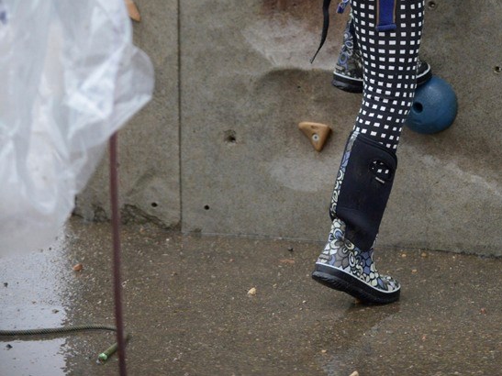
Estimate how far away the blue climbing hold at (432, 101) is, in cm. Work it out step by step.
Opposite edges: (433, 75), (433, 134)
Actual span ≈ 14.8 cm
Span in the image = 134 - 75 = 59 px
Focal length ≈ 2650 px
Distance = focal length · actual span / span in the image = 2650 · 14.8 / 59 = 664.7 cm
